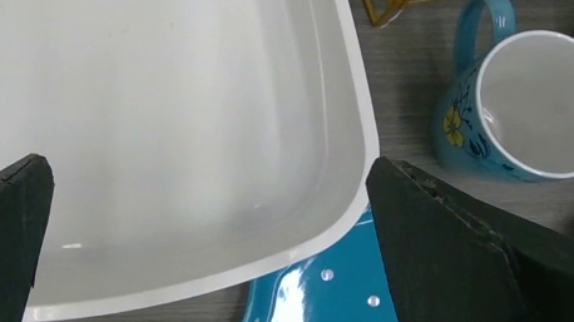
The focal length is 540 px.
To turn away from the blue mug, should the wrist camera pan right or left?
Answer: Left.
Suppose the white tub at x=109, y=29 gets flicked horizontally so it crosses the whole picture before leaving. Does it go left or right?
Answer: Right.
Suppose you stand behind the camera facing the same way. Which shoulder, left or right, is the blue mug farther from?
Answer: Left.
